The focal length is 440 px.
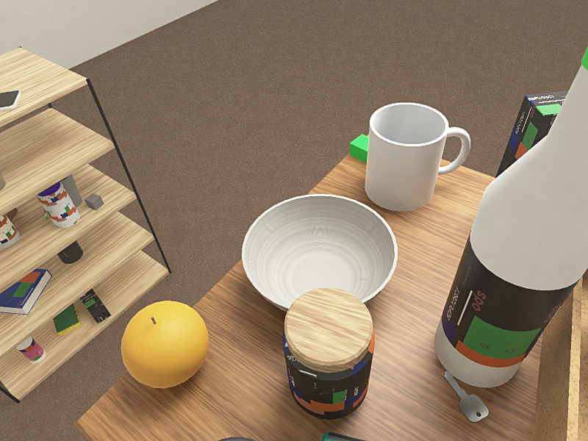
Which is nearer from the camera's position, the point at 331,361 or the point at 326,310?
the point at 331,361

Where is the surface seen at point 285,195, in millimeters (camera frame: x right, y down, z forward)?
(-35, -101, 1791)

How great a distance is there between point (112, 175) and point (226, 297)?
5.496 feet

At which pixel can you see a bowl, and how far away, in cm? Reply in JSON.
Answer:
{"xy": [319, 249], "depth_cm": 50.5}

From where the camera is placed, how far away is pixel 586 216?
0.810ft

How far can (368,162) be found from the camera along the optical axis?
0.540m

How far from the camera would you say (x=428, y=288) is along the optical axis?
46.6 cm

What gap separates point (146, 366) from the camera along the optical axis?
363 millimetres

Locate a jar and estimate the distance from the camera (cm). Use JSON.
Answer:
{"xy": [328, 352], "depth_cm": 31.1}

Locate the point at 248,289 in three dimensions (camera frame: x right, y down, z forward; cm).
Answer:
(-5.0, 7.6, 47.8)

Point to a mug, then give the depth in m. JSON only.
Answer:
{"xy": [407, 165], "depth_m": 0.495}

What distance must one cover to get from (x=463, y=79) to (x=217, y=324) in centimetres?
231.4

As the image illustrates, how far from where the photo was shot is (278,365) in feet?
1.363

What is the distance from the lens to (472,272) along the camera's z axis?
314 mm

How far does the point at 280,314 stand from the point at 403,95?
205.8cm

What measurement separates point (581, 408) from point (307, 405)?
0.232 metres

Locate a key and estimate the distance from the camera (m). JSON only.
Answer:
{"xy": [467, 401], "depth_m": 0.379}

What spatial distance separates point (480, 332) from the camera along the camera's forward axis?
33.7cm

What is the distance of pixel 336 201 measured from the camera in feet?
1.617

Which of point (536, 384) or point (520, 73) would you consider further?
point (520, 73)
